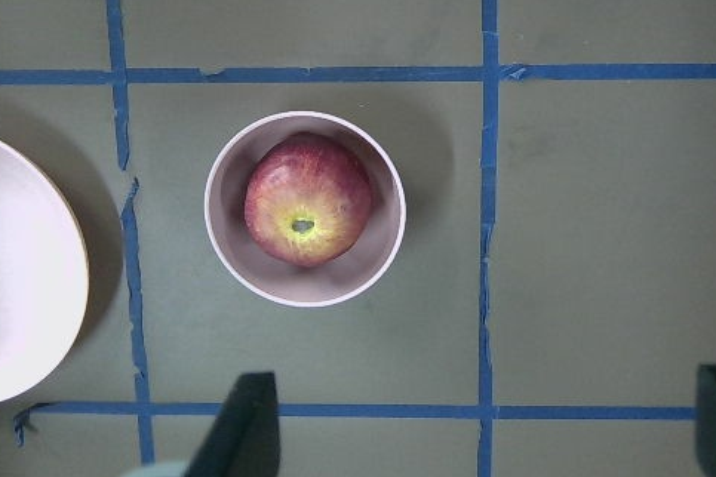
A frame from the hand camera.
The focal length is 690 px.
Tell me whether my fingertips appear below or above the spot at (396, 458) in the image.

Above.

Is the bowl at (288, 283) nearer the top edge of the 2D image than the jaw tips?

Yes.

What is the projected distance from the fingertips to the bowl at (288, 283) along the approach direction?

About 10.3 inches.

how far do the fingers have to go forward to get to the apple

About 9.0 inches.

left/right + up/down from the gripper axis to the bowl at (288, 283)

Left by 4.1 inches / down by 2.4 inches.

